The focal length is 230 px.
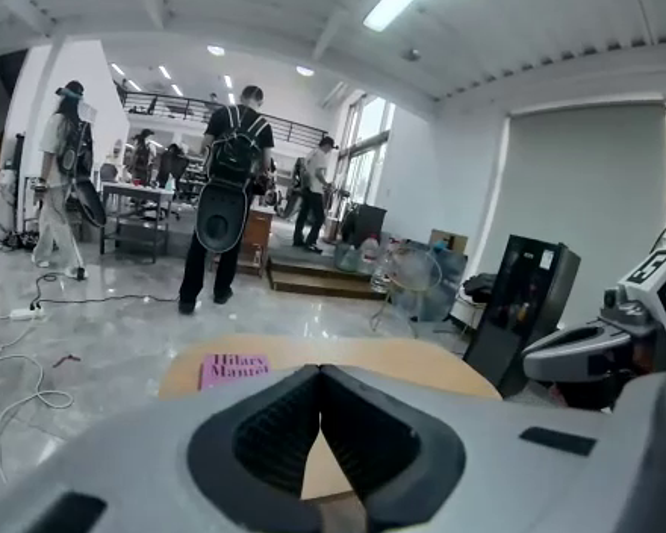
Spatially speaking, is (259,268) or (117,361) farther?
(259,268)

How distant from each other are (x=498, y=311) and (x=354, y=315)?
1249 mm

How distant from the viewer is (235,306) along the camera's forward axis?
5.775 feet

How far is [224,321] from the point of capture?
1.502 metres

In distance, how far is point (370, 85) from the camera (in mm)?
2470

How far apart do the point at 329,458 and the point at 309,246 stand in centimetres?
307.4

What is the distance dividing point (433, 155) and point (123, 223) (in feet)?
13.967

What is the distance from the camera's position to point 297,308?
2.062 metres

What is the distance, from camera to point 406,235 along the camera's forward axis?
3.498m

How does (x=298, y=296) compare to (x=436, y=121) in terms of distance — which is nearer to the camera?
(x=298, y=296)

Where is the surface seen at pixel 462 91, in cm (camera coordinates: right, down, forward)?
(179.1, -231.2, 238.2)

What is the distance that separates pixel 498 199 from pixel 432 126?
1.633m

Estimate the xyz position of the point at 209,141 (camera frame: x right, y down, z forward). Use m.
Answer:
(-0.853, -0.871, 1.325)

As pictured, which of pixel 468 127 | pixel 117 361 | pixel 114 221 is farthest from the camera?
pixel 468 127

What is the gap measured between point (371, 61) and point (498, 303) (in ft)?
9.992

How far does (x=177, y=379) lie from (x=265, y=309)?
143.4 cm

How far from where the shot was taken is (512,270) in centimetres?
131.5

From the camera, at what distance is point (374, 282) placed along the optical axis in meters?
2.898

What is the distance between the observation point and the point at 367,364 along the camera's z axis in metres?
0.708

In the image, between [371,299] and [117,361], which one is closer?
[117,361]

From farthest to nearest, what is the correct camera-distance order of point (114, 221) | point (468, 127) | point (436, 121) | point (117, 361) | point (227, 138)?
point (436, 121) → point (468, 127) → point (114, 221) → point (227, 138) → point (117, 361)

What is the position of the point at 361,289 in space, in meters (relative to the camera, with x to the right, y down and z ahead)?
(0.338, 0.284, 2.744)

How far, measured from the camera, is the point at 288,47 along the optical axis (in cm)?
198.4
